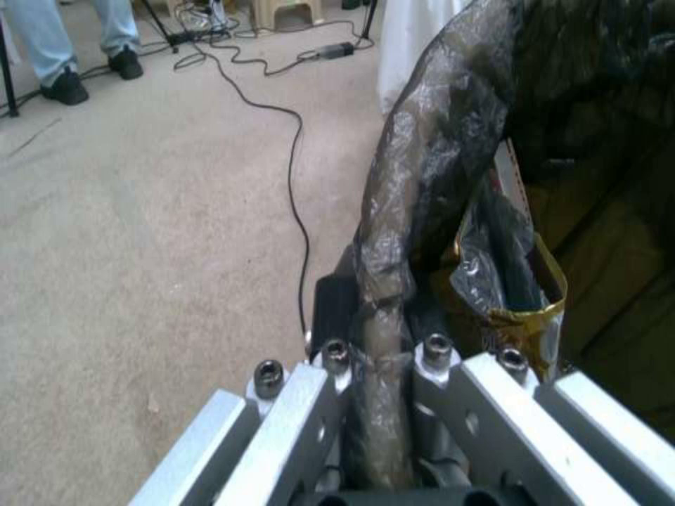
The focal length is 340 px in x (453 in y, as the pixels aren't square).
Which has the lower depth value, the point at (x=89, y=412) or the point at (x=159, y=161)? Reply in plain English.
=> Weighing the point at (x=89, y=412) against the point at (x=159, y=161) for camera distance, the nearer is the point at (x=89, y=412).
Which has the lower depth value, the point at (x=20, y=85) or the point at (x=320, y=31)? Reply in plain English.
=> Weighing the point at (x=20, y=85) against the point at (x=320, y=31) for camera distance, the nearer is the point at (x=20, y=85).
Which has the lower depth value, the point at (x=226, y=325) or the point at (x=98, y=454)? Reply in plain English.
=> Weighing the point at (x=226, y=325) against the point at (x=98, y=454) for camera distance, the nearer is the point at (x=98, y=454).
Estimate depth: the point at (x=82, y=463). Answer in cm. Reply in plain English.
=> The point at (x=82, y=463) is at a depth of 46.5 cm.
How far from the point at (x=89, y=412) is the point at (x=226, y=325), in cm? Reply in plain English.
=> A string stretched from the point at (x=226, y=325) to the point at (x=89, y=412) would measure 21.9 cm.
